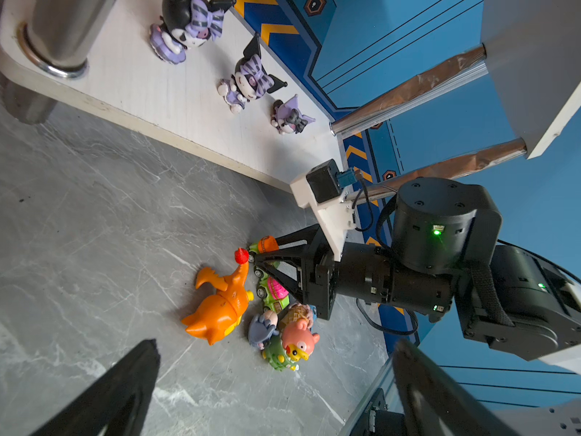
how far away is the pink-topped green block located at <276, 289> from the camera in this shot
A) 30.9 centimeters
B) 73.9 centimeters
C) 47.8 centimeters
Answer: A) 30.9 centimeters
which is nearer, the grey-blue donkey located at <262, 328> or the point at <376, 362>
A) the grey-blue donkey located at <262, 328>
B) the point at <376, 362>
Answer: A) the grey-blue donkey located at <262, 328>
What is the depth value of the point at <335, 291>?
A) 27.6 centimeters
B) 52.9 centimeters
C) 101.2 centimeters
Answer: A) 27.6 centimeters
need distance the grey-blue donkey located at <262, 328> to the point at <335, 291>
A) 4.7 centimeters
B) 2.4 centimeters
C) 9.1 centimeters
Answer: C) 9.1 centimeters
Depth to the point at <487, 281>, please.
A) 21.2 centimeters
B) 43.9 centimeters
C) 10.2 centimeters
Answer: A) 21.2 centimeters
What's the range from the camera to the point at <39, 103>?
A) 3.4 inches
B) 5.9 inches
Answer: B) 5.9 inches
